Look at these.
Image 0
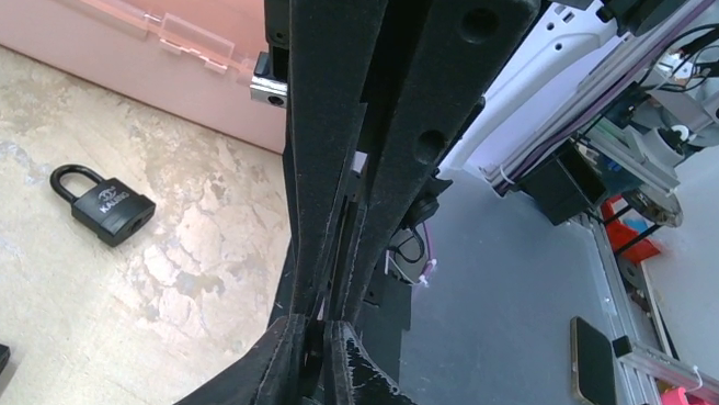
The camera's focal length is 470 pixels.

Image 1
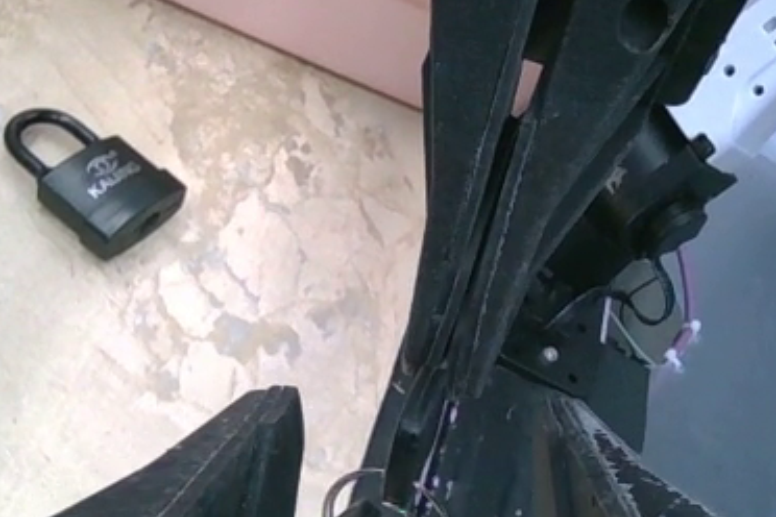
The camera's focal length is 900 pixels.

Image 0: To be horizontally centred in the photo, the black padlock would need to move right.
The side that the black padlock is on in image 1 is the left.
